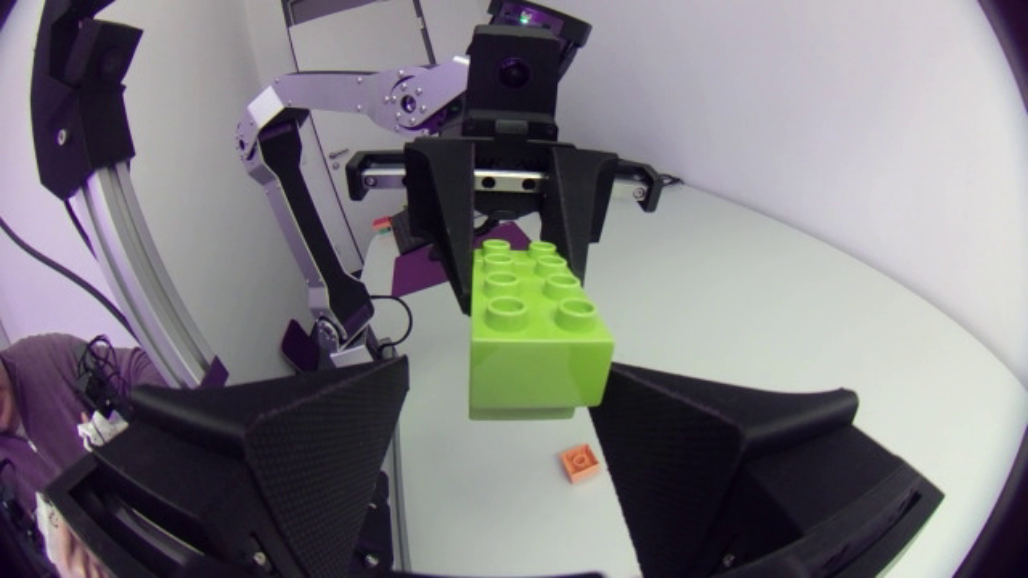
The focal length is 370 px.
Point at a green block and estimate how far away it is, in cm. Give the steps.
Location: (540, 336)
Opposite edges: (472, 328), (607, 331)
Span in pixels = √((607 − 472)² + (331 − 328)²) = 135 px
True span ≈ 3.0 cm
Distance from the camera = focal length × true span / span in pixels = 370 × 3.0 / 135 = 8.2 cm
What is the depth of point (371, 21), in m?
2.072
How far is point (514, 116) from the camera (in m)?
0.171
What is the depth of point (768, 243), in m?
0.602
